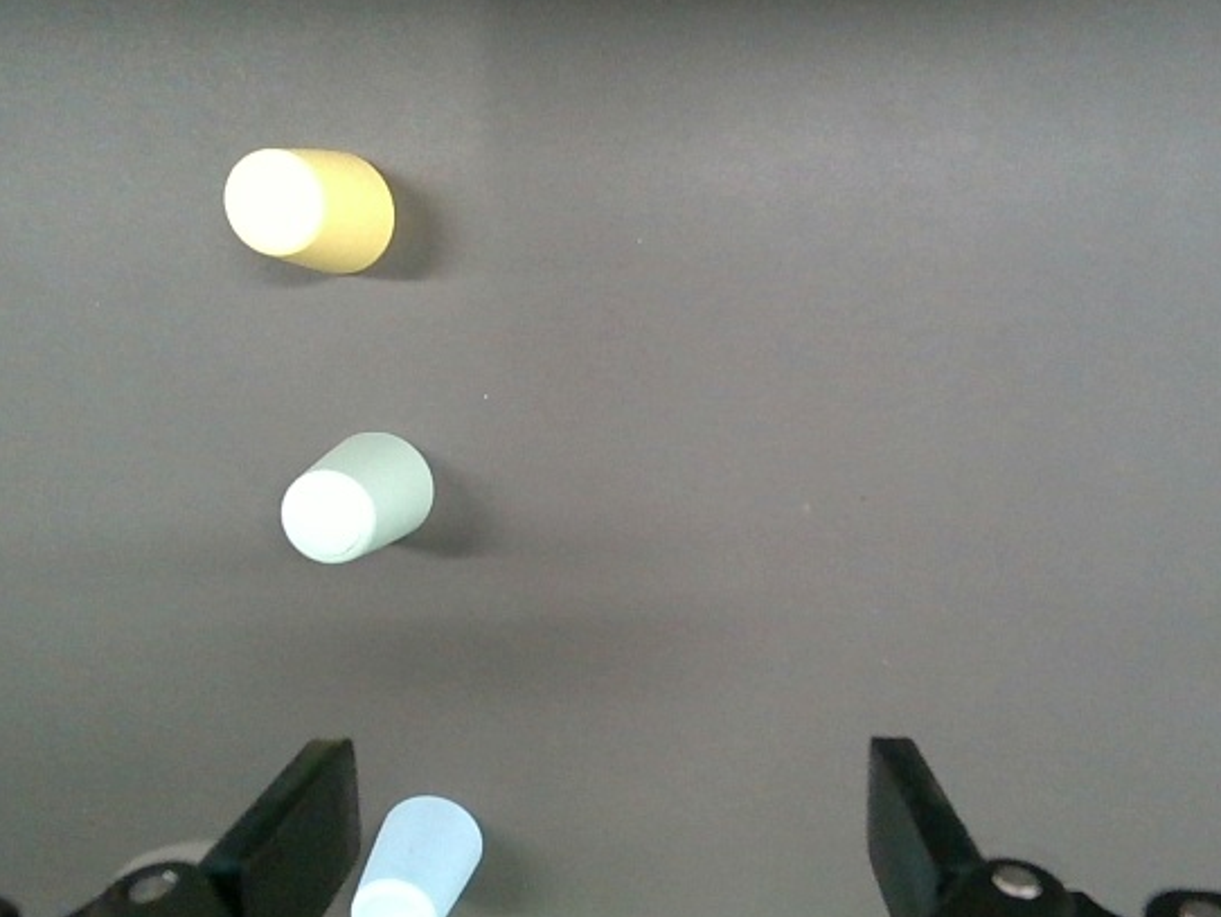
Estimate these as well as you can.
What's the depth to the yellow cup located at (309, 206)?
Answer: About 47.2 centimetres
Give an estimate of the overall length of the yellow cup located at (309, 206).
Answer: About 10.1 centimetres
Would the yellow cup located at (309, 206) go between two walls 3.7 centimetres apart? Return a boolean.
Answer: False
